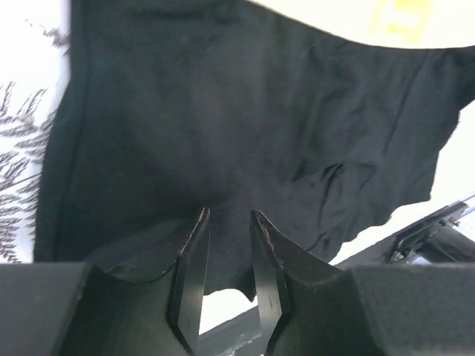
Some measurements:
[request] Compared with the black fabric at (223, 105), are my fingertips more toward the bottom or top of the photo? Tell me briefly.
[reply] The fingertips are closer to the bottom edge than the black fabric at (223, 105).
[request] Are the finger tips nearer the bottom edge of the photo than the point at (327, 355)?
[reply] No.
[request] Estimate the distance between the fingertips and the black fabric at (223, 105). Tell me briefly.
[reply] 55 mm, roughly.
